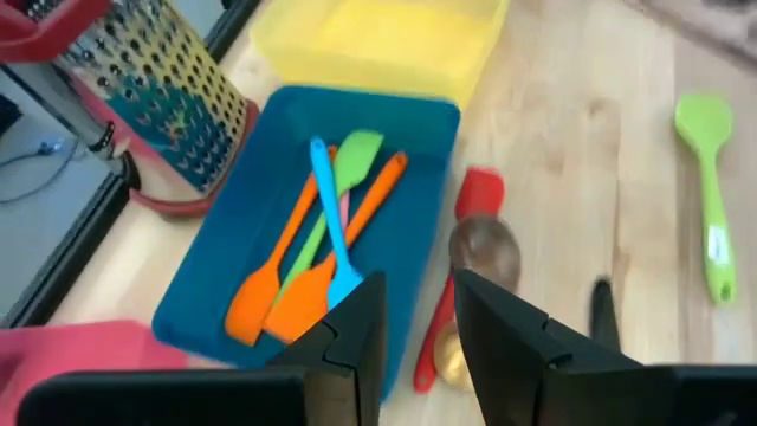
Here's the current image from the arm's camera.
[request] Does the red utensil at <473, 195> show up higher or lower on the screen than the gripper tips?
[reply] In the image, the red utensil at <473, 195> appears higher than the gripper tips.
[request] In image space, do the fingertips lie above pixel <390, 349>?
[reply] Yes.
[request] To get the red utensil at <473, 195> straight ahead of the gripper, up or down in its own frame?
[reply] It's down in the gripper's frame.
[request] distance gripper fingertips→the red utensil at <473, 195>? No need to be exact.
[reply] I estimate 259 mm.
